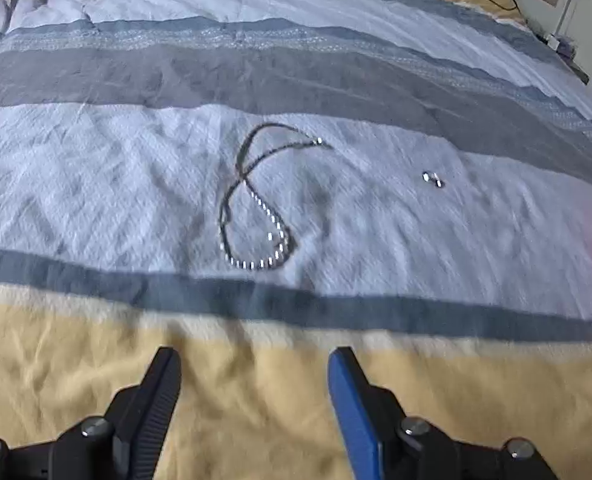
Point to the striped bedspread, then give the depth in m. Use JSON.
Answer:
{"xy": [78, 395], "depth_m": 0.151}

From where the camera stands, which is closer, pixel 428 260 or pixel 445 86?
pixel 428 260

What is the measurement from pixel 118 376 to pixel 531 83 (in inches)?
29.50

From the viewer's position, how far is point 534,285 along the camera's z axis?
25.0cm

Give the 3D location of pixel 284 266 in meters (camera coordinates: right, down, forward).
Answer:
(-0.007, 0.016, 0.222)

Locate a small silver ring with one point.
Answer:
[432,179]

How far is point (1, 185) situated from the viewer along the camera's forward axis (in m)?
0.223

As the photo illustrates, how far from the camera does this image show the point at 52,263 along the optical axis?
0.194 meters

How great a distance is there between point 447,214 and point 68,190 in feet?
0.938

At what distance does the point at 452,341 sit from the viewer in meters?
0.207

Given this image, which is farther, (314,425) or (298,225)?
(298,225)

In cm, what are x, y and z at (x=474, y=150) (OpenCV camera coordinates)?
(18.5, -9.2, 34.5)

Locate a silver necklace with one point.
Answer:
(253,208)

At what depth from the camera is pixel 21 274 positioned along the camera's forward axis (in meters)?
0.184

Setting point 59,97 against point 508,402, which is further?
point 59,97

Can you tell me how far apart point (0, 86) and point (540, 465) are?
531 millimetres

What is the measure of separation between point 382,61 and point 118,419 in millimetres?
473

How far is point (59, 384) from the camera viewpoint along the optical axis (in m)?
0.152

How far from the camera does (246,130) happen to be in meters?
0.297

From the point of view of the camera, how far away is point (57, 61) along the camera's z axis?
358 mm
